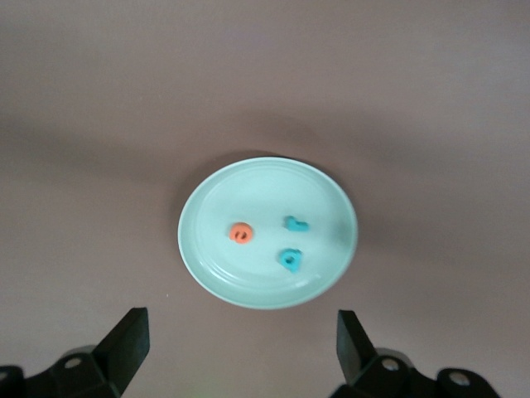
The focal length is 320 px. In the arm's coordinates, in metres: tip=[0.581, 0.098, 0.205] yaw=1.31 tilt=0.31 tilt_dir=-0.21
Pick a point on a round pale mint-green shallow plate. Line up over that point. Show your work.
Round pale mint-green shallow plate: at (258, 191)
Where the gripper would land: (251, 178)
Error right in the picture ~ 0.007 m
Error up in the picture ~ -0.016 m
Picture right, in the arm's axes = (cos(yaw), sin(yaw)) = (cos(1.31), sin(1.31)) = (0.258, 0.966)
Picture up, in the arm's axes = (-sin(yaw), cos(yaw)) = (-0.966, 0.258)
Move = error right * picture right + error up * picture up = 0.007 * (0.258, 0.966) + (-0.016) * (-0.966, 0.258) = (0.017, 0.003) m
Goal = tip + move = (0.581, 0.098) + (0.017, 0.003) = (0.598, 0.101) m
Distance to move = sqrt(0.017**2 + 0.003**2) = 0.017 m
Lined up before moving (within 0.02 m)? 0.017 < 0.02, so yes
